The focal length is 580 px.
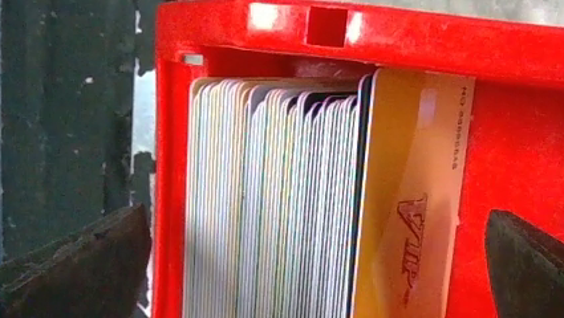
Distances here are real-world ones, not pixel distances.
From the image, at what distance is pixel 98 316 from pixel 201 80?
0.058 metres

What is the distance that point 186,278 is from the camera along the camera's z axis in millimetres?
152

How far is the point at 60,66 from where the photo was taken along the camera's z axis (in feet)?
0.672

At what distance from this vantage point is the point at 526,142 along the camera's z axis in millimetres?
170

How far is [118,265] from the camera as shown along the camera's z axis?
0.442 feet

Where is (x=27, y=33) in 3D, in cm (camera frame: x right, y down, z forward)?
(-8.7, -4.3, 20.5)

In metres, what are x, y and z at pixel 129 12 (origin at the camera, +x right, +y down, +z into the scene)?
(-0.050, -0.049, 0.195)

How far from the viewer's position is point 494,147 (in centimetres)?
17.2

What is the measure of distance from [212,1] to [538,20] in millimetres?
101

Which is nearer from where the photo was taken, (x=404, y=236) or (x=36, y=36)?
(x=404, y=236)

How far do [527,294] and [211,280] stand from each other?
0.253 ft

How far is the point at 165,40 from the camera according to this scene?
0.471 ft

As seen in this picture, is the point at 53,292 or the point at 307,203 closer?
the point at 53,292

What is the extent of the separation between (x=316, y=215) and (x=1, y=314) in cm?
7.1

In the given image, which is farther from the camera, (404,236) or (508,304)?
(404,236)

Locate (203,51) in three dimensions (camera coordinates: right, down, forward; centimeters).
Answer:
(-1.8, -2.6, 13.8)

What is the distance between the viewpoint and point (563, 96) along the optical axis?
164mm

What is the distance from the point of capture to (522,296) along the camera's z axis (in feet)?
0.381

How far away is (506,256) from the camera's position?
12.8cm

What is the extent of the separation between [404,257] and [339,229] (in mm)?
29

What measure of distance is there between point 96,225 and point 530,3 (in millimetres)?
134

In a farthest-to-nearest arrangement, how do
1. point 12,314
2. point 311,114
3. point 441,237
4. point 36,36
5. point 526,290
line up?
point 36,36, point 441,237, point 311,114, point 526,290, point 12,314

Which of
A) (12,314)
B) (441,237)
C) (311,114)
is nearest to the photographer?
(12,314)
